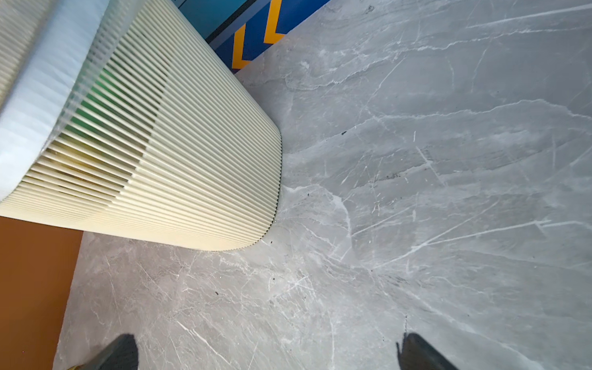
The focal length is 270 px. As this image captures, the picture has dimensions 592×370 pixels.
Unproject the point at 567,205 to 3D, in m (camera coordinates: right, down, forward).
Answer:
(0.205, 0.016, 0.229)

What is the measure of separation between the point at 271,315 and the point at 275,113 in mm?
285

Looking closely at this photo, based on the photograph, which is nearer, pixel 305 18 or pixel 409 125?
pixel 409 125

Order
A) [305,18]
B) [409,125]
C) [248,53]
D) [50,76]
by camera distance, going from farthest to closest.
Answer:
[248,53] → [305,18] → [409,125] → [50,76]

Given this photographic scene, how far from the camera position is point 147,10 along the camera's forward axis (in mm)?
215

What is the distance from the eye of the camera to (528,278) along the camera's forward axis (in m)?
0.224

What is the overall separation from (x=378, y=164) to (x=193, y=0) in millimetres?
397

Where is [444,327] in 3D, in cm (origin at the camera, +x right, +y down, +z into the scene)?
(12.3, 11.2, 23.6)

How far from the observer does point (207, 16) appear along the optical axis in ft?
1.530

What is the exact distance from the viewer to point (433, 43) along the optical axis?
0.338m

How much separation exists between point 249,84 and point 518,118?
1.291ft

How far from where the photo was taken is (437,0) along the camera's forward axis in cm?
35.7

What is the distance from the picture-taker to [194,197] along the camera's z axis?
0.251m

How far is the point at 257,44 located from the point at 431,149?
384 mm

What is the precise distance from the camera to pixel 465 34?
1.054 feet

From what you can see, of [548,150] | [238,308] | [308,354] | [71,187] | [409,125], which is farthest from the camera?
[238,308]

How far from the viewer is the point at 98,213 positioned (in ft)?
0.692

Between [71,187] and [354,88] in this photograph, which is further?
[354,88]

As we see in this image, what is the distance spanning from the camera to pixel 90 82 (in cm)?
16.4

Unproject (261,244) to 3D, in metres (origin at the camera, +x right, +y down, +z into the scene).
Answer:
(-0.050, 0.076, 0.361)

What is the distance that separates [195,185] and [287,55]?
0.320 metres

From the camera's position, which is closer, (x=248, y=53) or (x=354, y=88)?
(x=354, y=88)

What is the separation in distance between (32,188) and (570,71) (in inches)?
17.11
